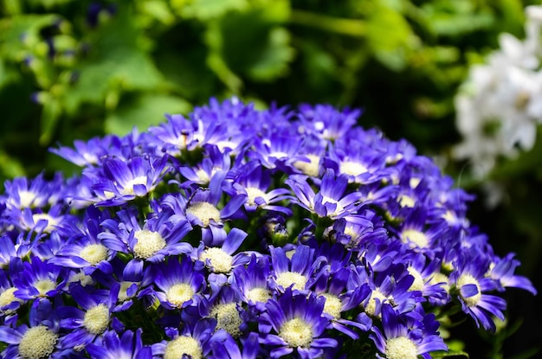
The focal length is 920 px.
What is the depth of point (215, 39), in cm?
57.5
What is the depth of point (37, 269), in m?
0.298
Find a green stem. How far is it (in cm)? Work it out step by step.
Pixel: (329, 23)
Opposite edges: (290, 16), (365, 30)
Span in the image = √((365 − 290)² + (30 − 16)²) = 76 px
Actual span ≈ 5.3 cm
Depth = focal length × actual span / span in the image = 920 × 5.3 / 76 = 64.2 cm
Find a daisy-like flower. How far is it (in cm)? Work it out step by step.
Pixel: (477, 288)
Opposite edges: (463, 249), (492, 330)
Span in the image = √((492 − 463)² + (330 − 249)²) = 86 px
Actual span ≈ 2.9 cm
Depth = focal length × actual span / span in the image = 920 × 2.9 / 86 = 31.0 cm
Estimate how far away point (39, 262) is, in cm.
29.8
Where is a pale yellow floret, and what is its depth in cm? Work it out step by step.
Pixel: (204, 212)
Opposite edges: (188, 207), (219, 218)
Span in the image = √((219 − 188)² + (218 − 207)²) = 33 px
Actual span ≈ 1.1 cm
Depth = focal length × actual span / span in the image = 920 × 1.1 / 33 = 30.7 cm
